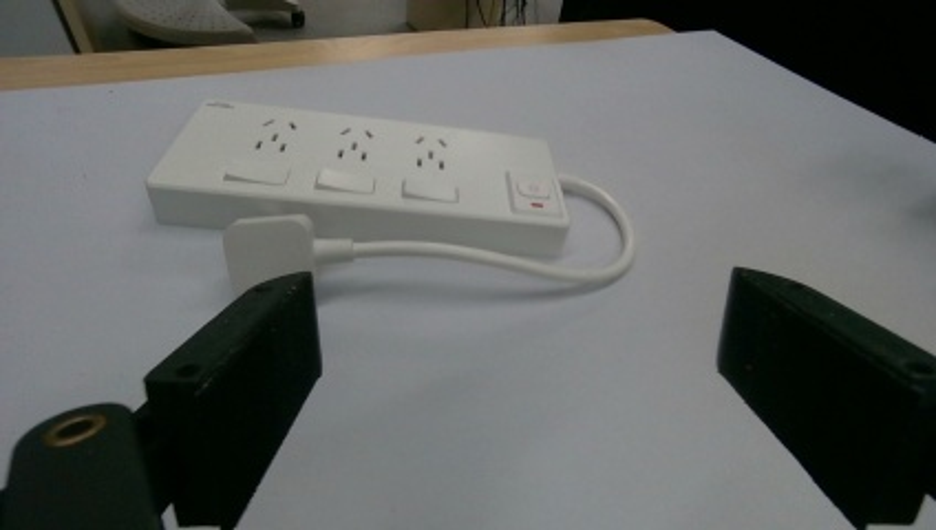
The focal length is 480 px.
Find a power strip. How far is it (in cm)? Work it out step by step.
Location: (385, 179)
Edge pixels: (162, 159), (562, 194)
Size in pixels = sqrt((562 - 162)^2 + (194 - 159)^2) = 402 px
Physical size ≈ 21.1 cm
Depth = focal length * physical size / size in pixels = 480 * 21.1 / 402 = 25.2 cm
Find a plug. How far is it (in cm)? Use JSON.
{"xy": [274, 248], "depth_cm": 20.5}
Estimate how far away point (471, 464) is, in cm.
18.3
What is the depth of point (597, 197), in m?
0.310
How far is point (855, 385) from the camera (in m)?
0.068
